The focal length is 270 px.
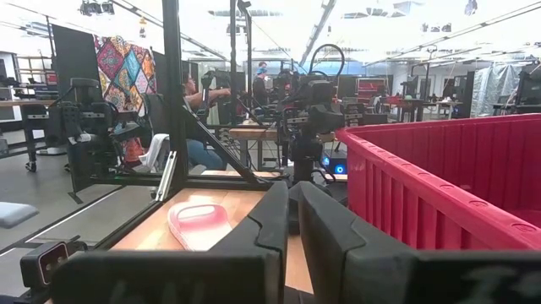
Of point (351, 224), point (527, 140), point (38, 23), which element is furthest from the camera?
point (38, 23)

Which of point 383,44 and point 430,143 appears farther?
point 383,44

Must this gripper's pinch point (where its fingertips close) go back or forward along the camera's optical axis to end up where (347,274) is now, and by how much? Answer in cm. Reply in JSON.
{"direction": "back", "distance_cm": 5.0}

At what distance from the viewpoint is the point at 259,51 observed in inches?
210.54

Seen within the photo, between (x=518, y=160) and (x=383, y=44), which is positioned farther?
(x=383, y=44)

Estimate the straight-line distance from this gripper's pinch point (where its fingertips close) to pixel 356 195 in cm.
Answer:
41.2

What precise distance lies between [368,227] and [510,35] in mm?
7069

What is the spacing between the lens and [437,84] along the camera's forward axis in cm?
543.6

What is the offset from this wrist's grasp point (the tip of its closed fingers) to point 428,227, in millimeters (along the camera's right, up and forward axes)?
(134, -51, 138)

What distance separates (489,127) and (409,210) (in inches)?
16.51

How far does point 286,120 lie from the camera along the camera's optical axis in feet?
1.95

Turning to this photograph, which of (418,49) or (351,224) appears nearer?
(351,224)

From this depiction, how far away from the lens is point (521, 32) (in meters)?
4.98

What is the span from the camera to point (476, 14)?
204.27 inches

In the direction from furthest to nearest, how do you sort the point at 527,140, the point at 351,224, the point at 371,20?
the point at 371,20, the point at 527,140, the point at 351,224

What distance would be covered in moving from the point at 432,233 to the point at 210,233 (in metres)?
0.37

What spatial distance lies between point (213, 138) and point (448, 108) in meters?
5.62

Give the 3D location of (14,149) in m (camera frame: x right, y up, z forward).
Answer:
(-3.595, 0.026, 3.815)

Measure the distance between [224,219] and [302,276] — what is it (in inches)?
7.55

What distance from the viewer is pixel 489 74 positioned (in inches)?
185.75

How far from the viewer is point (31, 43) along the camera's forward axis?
4.40 m

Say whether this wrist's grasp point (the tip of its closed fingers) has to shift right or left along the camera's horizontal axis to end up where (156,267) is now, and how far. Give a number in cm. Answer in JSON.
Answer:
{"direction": "left", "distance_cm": 2.5}

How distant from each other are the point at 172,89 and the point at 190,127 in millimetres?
115

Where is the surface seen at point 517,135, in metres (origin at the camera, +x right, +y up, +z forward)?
(0.507, 0.033, 0.555)

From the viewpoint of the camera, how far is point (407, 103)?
5.04 m

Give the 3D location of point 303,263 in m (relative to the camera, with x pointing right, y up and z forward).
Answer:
(0.054, -0.183, 0.445)

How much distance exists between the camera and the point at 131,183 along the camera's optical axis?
83.7 centimetres
